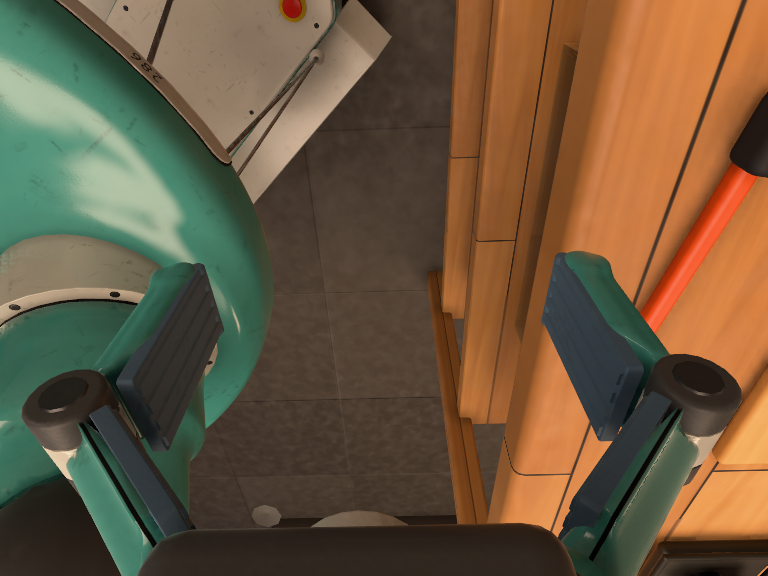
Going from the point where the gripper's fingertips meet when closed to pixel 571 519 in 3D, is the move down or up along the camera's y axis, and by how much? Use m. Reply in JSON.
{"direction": "down", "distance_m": 0.036}

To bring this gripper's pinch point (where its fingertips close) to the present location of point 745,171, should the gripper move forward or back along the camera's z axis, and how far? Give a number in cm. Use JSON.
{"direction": "forward", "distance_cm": 8.9}

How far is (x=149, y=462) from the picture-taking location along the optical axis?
8.2 centimetres

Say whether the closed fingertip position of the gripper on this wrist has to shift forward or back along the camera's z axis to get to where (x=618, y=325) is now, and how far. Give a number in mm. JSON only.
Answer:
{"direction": "back", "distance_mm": 34}

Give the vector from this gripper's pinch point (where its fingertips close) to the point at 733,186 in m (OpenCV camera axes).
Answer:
(0.176, -0.052, 0.099)

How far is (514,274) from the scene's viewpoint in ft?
2.486

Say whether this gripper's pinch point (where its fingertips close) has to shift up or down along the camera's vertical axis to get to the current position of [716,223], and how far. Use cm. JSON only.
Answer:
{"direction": "up", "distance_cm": 3.5}

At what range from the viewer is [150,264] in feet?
1.065

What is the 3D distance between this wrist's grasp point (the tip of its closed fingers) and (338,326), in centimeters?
141.7

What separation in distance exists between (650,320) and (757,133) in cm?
11.6

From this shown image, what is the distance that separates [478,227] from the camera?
2.323ft

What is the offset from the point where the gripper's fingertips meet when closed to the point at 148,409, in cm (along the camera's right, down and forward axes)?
(-4.9, 2.5, -3.6)

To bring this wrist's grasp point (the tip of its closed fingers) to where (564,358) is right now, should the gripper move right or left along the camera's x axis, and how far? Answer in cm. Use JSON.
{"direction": "right", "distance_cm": 4.8}

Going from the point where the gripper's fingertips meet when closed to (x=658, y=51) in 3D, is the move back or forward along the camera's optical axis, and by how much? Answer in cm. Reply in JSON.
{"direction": "forward", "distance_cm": 7.2}

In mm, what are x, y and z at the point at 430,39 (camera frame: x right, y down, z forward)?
(103, -549, 1038)

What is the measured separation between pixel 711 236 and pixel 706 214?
12 millimetres

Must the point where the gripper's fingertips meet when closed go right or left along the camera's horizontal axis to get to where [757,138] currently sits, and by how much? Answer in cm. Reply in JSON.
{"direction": "right", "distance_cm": 17.3}

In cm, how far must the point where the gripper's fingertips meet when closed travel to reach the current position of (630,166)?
17.6

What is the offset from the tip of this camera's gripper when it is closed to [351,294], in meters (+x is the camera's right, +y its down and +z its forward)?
(-0.100, 0.019, 1.325)
